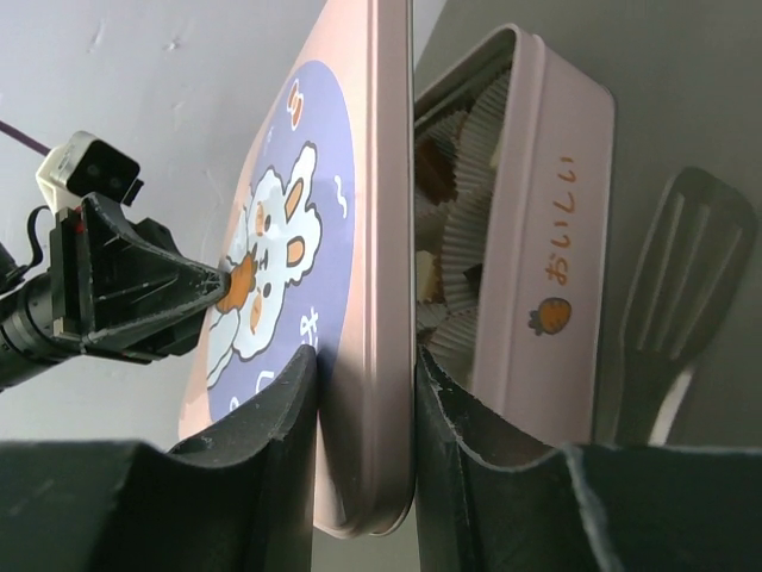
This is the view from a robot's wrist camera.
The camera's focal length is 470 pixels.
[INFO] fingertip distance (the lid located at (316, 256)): 4 cm
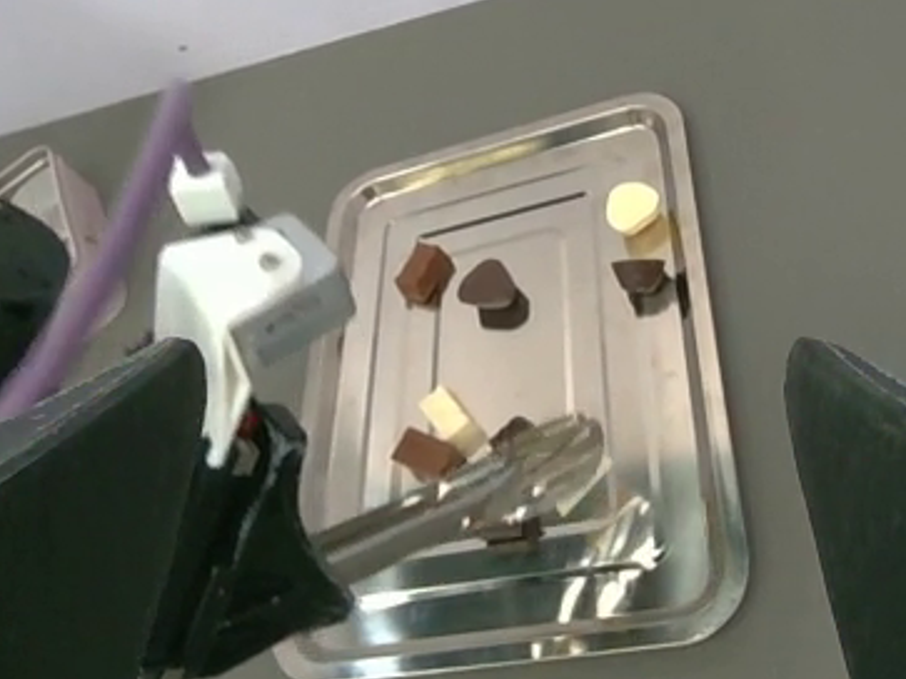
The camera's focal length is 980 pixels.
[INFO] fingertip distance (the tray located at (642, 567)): 36 cm
